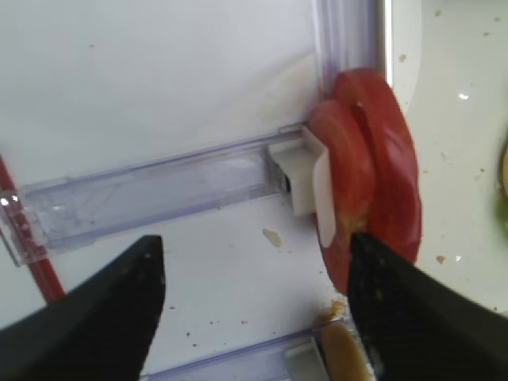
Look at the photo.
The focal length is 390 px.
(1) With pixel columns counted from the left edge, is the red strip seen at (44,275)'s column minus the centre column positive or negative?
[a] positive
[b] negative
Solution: b
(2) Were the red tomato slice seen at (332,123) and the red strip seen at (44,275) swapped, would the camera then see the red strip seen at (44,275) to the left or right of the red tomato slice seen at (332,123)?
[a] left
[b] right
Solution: b
